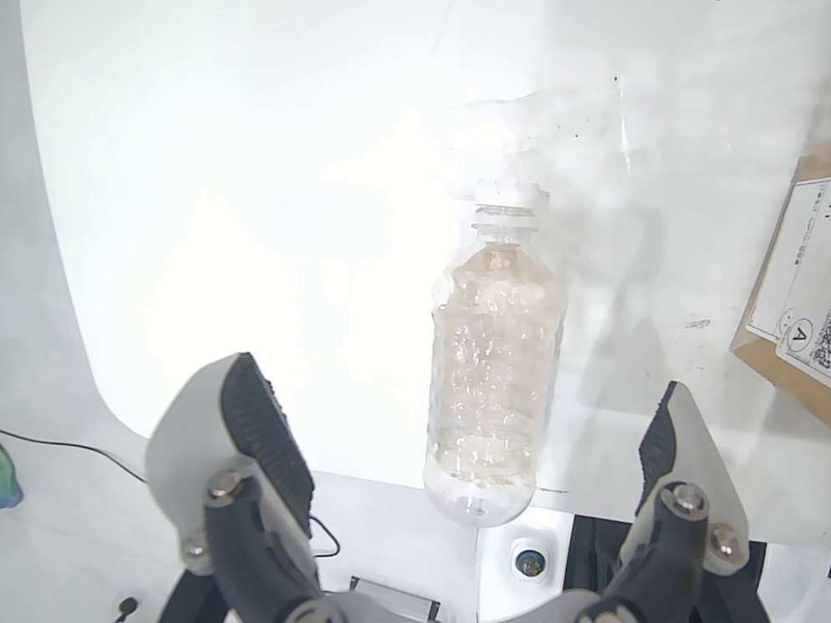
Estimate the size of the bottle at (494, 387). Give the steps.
True size ≈ 17.7 cm
Opposite edges: (486, 525), (506, 184)
Size in pixels = √((506 - 486)² + (525 - 184)²) = 342 px
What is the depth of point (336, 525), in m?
1.189
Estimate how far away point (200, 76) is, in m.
0.214
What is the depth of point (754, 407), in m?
0.238
